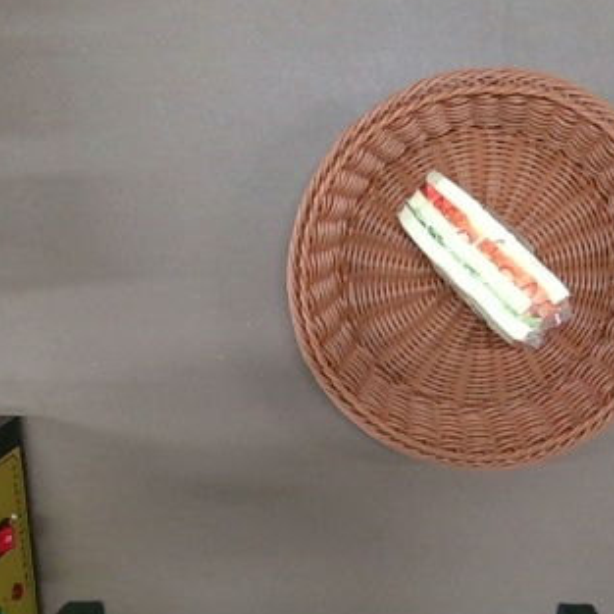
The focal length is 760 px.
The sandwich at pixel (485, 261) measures 5 centimeters across.
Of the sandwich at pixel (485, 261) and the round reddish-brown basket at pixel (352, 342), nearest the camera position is the sandwich.
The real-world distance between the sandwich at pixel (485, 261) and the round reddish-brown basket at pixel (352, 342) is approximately 14 centimeters.
